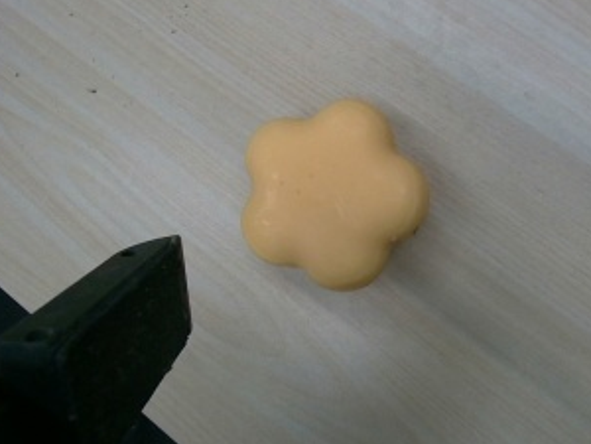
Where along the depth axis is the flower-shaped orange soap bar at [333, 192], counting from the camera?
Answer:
Depth: 13.6 centimeters.
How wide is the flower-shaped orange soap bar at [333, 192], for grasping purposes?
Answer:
I'd estimate 6.1 centimeters.
